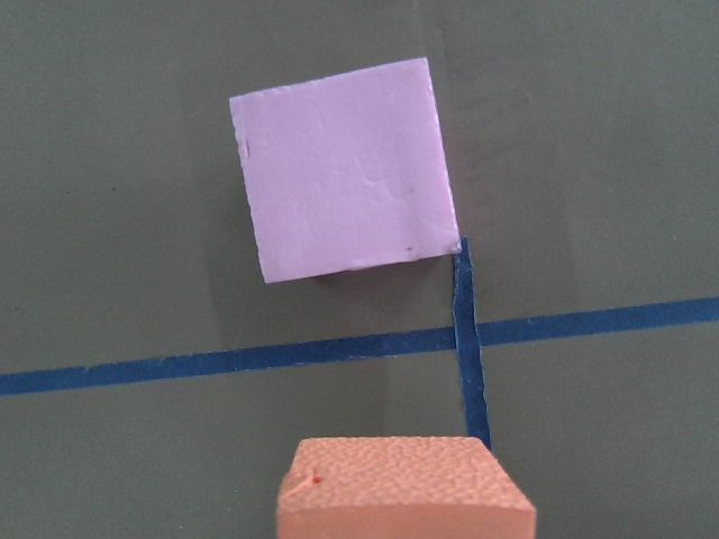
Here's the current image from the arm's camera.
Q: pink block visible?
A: Yes
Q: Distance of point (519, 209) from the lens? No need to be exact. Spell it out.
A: Twenty-one centimetres
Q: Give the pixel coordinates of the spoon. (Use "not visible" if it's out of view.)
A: not visible
